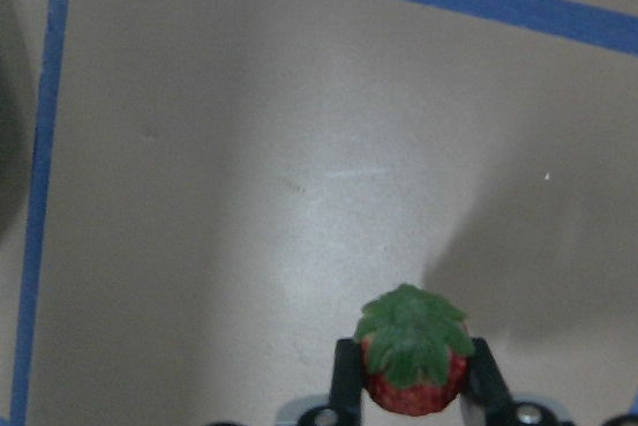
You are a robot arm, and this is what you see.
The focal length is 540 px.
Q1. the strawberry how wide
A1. ~3 centimetres

